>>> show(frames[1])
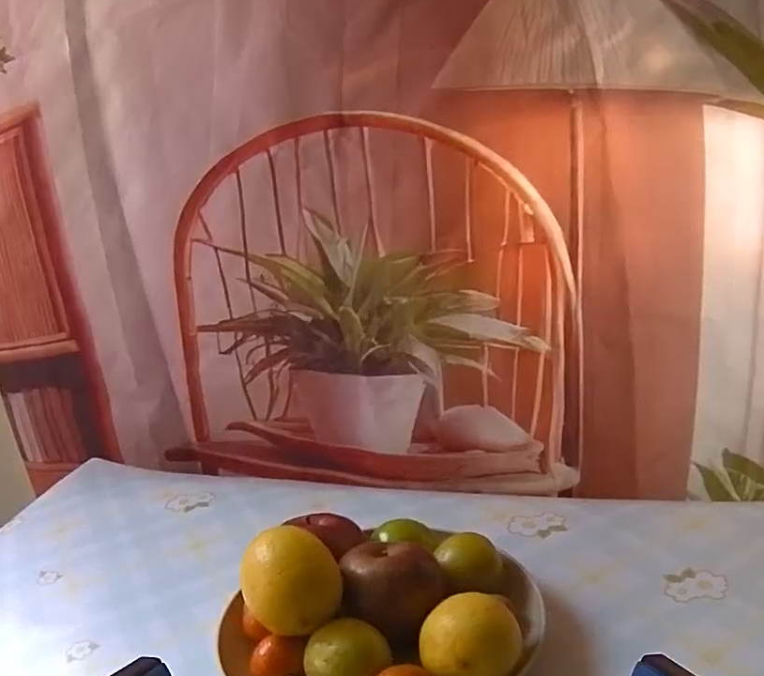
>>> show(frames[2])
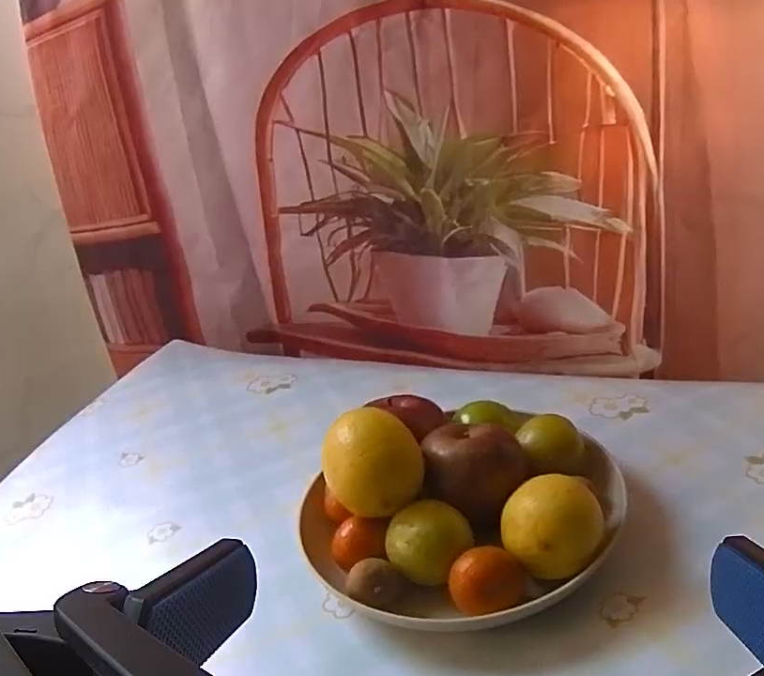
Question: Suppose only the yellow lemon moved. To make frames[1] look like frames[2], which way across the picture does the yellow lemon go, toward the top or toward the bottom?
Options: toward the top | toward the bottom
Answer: toward the top

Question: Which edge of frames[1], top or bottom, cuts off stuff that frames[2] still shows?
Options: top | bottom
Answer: bottom

